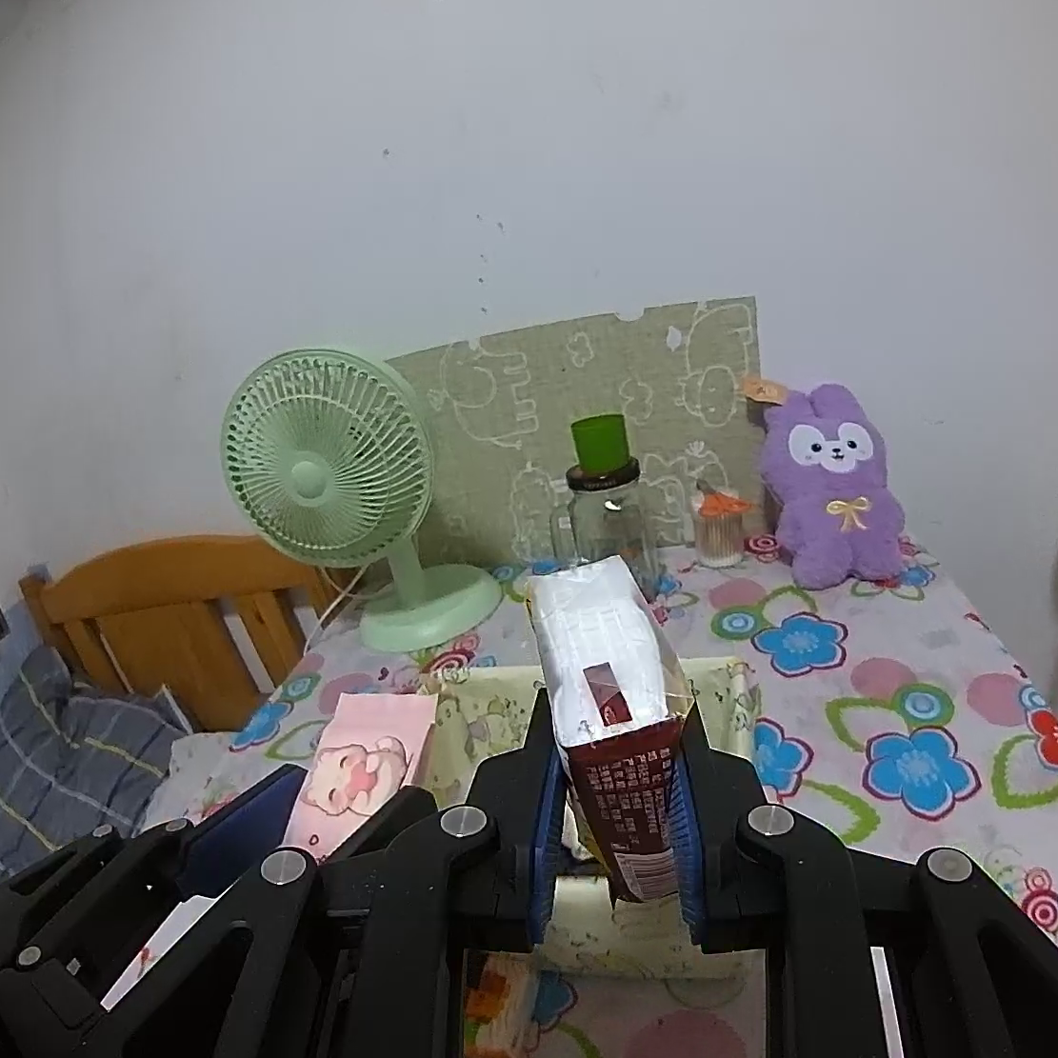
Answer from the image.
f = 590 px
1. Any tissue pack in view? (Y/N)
Y
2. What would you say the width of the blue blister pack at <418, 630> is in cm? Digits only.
Not in view
